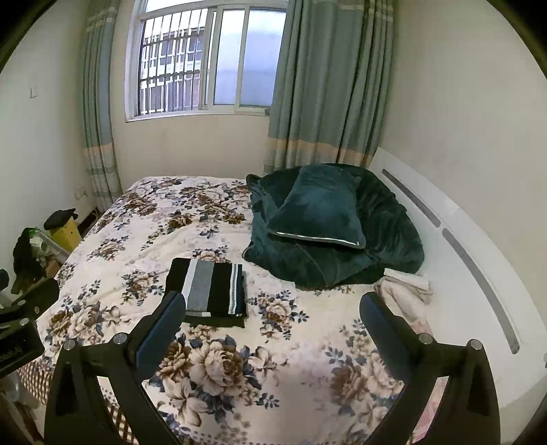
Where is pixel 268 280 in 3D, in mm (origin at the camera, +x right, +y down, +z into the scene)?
(-11, 186, 778)

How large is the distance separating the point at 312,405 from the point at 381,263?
59.3 centimetres

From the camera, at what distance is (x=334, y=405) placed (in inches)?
16.41

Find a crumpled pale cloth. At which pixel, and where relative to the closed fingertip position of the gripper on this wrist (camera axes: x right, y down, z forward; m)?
[405,291], offset (0.520, 0.194, 0.535)

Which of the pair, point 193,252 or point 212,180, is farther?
point 212,180

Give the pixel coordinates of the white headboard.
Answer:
(479,274)

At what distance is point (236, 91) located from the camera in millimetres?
1289

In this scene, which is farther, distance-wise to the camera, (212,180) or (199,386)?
(212,180)

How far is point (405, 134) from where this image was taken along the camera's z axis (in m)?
1.003

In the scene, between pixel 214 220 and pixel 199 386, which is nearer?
pixel 199 386

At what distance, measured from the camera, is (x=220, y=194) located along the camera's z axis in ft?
3.960

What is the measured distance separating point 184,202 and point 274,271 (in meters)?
0.675

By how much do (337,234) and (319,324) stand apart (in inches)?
12.48

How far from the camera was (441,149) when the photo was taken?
2.352 ft

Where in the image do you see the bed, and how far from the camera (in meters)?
(308, 342), 0.590 meters

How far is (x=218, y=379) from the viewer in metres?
0.462

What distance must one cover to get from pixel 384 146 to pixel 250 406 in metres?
1.614

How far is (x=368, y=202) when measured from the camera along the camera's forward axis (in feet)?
3.091

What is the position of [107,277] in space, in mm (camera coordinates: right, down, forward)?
(-671, 187, 649)

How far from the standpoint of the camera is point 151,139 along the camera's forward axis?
1.370 m
